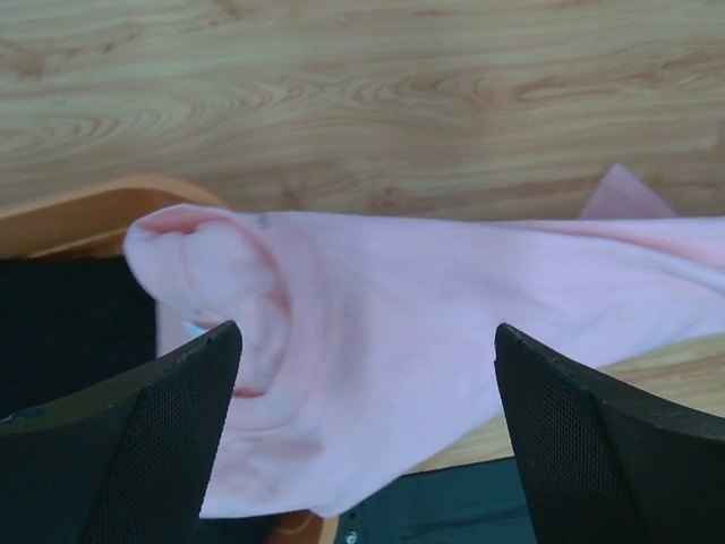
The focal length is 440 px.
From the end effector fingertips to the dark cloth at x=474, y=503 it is 377 millimeters.
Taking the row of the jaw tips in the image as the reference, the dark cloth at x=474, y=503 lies below it.
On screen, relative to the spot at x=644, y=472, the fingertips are higher.
